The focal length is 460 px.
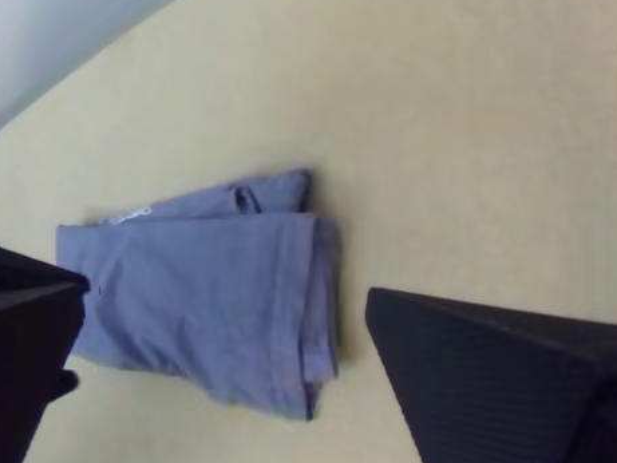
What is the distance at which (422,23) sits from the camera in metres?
0.317

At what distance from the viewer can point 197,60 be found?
421 millimetres

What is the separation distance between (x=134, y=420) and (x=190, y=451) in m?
0.080

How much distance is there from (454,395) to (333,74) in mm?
315

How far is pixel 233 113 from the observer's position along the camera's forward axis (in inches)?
15.61

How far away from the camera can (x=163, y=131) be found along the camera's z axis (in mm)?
437

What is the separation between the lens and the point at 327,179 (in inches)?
13.86

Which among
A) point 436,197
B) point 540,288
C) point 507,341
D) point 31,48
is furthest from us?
point 31,48

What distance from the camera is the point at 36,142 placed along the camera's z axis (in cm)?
55.8

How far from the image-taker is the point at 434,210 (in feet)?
1.029

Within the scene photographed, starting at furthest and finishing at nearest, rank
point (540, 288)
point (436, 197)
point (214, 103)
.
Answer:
1. point (214, 103)
2. point (436, 197)
3. point (540, 288)

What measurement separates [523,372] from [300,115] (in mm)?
327

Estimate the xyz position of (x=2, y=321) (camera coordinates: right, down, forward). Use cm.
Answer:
(-4.7, 1.6, 5.9)

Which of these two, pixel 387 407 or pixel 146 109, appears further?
pixel 146 109

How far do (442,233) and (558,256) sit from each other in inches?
3.33

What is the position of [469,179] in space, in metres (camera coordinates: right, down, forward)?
(0.111, -0.033, 0.302)

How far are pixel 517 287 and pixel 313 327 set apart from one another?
0.476ft

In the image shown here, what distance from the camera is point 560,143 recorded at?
27.2 centimetres

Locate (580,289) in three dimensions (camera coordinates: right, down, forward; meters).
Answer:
(0.180, 0.042, 0.263)

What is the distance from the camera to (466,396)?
0.074 m

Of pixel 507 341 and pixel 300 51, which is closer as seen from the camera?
pixel 507 341

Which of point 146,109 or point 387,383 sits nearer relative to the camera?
point 387,383

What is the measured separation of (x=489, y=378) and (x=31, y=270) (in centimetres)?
25.2
